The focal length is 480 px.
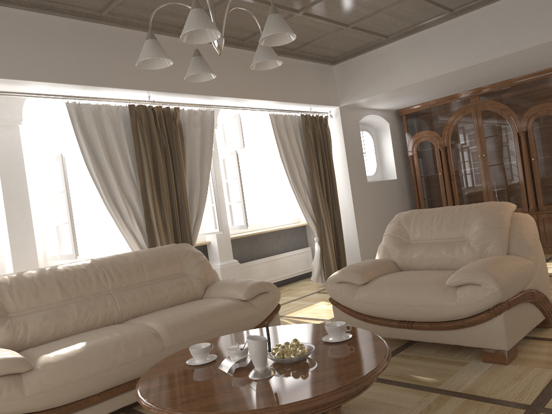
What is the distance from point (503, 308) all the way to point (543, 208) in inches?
160

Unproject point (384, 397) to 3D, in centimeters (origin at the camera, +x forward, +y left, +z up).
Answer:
(253, -58, -101)

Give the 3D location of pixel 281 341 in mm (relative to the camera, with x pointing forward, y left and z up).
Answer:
(2461, -29, -692)

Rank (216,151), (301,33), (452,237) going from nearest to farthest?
(452,237)
(301,33)
(216,151)

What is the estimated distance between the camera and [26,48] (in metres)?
3.66

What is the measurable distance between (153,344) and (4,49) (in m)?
2.47

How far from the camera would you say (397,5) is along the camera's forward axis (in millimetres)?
4705

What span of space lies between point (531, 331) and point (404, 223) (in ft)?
3.78

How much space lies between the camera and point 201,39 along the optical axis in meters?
2.01

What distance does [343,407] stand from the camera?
248 cm

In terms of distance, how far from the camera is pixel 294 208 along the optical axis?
7.04 metres

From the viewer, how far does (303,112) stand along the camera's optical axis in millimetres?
6144

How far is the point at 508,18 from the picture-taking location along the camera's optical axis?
4865mm

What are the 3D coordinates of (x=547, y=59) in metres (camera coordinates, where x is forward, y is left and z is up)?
(5.41, -3.07, 1.67)

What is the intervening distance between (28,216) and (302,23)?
125 inches

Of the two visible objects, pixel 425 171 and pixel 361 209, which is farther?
pixel 425 171

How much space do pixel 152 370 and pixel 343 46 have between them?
15.3 ft

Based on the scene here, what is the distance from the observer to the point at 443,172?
7.06 m

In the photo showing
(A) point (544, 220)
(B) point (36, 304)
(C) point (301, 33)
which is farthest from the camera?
(A) point (544, 220)

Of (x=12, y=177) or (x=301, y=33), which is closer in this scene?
(x=12, y=177)

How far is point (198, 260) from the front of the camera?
3.84 metres

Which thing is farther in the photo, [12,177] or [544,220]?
[544,220]

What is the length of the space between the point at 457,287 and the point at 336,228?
337 cm
